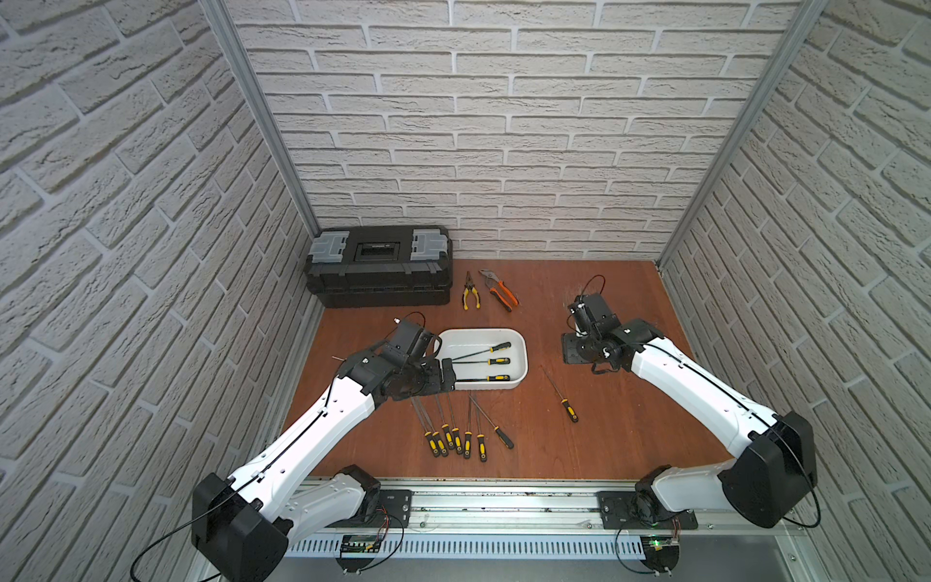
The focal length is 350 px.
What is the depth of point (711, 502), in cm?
53.4
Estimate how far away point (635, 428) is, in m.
0.874
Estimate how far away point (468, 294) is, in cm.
113.7
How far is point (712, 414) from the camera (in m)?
0.464
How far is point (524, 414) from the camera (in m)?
0.894
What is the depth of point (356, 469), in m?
0.690
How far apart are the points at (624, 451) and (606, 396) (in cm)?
13.8
